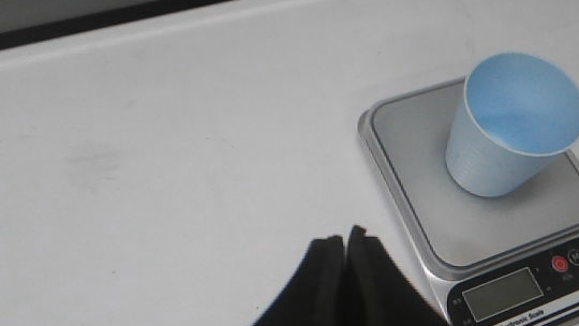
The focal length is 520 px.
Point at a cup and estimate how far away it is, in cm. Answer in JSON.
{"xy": [520, 115], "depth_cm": 36.6}
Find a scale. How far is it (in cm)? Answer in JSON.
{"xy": [520, 265], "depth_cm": 37.3}
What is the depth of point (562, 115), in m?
0.334
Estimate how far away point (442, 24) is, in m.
0.510
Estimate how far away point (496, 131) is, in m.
0.388
